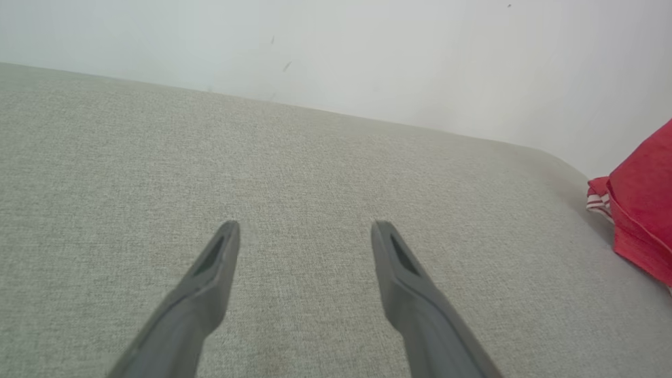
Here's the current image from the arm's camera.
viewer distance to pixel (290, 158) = 11.5 inches.
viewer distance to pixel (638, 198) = 15.5 inches.
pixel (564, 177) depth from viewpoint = 21.6 inches.
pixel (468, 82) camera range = 27.7 inches.
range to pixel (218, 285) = 3.1 inches.
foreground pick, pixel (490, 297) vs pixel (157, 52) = Pixel (490, 297).
